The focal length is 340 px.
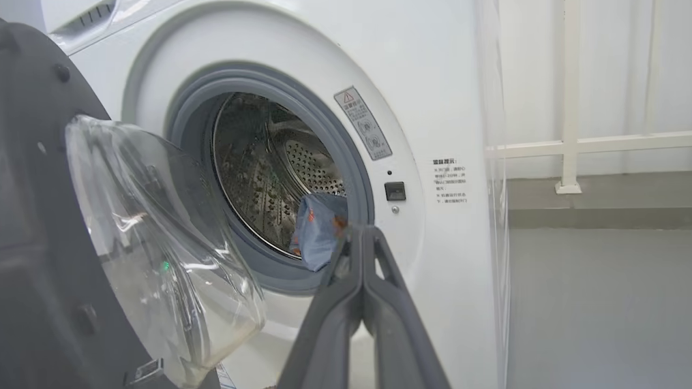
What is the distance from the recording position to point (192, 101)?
419 millimetres

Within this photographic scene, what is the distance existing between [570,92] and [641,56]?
18.3 centimetres

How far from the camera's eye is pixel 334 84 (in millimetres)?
337

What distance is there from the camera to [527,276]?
0.82 metres

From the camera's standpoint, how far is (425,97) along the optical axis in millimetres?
291

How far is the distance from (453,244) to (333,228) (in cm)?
23.1

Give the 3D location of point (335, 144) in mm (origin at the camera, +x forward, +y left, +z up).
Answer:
(361, 11, 55)

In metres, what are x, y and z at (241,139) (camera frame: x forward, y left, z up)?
(0.710, 0.222, 0.118)

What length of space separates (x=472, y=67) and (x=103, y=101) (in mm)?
486

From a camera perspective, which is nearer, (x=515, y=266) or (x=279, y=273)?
(x=279, y=273)

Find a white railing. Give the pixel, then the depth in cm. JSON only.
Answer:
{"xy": [571, 73], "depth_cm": 82.1}

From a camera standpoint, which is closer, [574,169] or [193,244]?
[193,244]

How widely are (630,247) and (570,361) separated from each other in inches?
16.49

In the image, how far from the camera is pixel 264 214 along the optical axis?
28.61 inches

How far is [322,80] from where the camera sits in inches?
13.40

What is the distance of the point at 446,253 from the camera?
345 millimetres

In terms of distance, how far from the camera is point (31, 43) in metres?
0.22

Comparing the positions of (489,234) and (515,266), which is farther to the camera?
(515,266)
